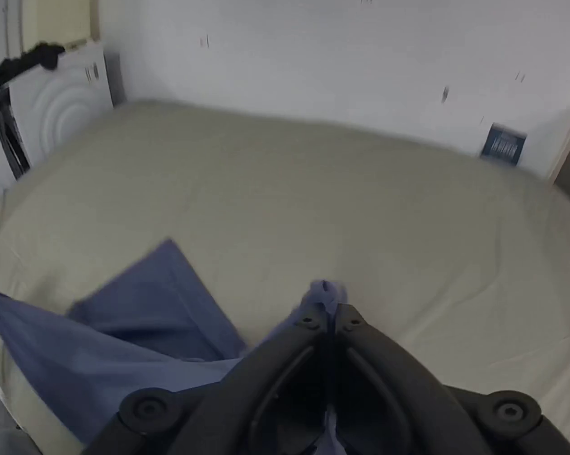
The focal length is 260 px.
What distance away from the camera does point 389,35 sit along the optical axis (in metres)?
0.635

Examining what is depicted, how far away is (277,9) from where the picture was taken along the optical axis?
0.693 metres

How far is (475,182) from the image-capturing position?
601 millimetres

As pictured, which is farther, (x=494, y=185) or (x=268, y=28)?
(x=268, y=28)

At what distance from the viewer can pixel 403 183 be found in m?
0.594

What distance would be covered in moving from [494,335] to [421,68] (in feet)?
2.712

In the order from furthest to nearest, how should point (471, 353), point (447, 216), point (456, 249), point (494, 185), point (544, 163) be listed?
point (544, 163), point (494, 185), point (447, 216), point (456, 249), point (471, 353)

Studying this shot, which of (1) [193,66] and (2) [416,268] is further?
(1) [193,66]

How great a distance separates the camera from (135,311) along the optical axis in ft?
1.191

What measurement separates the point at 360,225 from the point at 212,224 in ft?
0.955

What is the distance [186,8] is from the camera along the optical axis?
2.537ft

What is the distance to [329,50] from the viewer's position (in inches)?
29.23

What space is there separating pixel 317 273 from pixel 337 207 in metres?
0.174

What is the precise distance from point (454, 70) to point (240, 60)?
2.657ft

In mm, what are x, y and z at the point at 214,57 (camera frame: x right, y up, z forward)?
(-325, 686, 893)

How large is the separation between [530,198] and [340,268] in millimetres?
675

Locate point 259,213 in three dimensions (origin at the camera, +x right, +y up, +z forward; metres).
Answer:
(-0.053, 0.027, 0.519)

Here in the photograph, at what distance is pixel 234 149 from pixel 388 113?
1.869ft

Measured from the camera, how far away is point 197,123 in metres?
0.847

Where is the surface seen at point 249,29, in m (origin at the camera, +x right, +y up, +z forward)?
(-0.170, 0.731, 0.772)

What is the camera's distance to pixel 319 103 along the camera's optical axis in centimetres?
89.1

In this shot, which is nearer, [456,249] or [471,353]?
[471,353]

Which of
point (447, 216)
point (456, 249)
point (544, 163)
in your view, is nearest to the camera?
point (456, 249)
